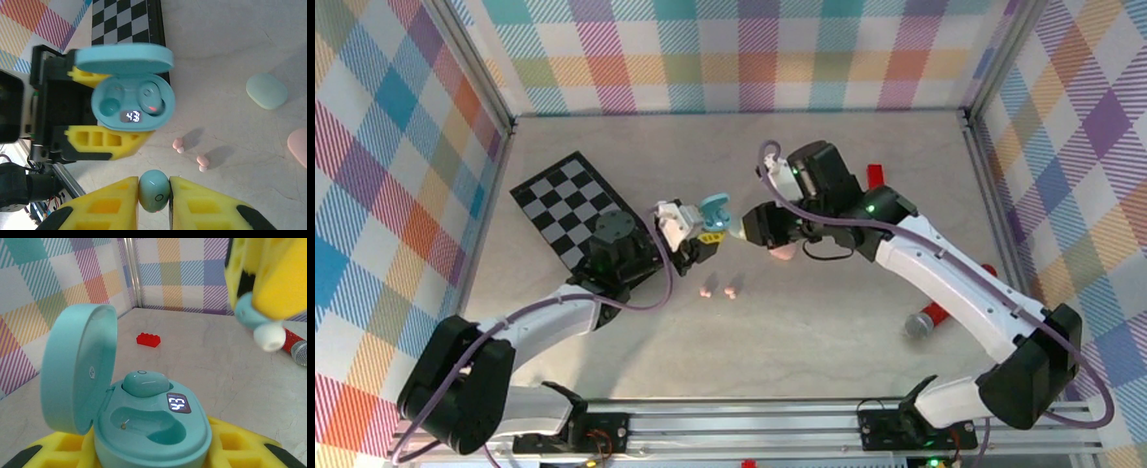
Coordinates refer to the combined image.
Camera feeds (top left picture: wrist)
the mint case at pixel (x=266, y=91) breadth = 5.9 centimetres
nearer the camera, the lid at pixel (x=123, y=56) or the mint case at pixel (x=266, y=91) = The lid
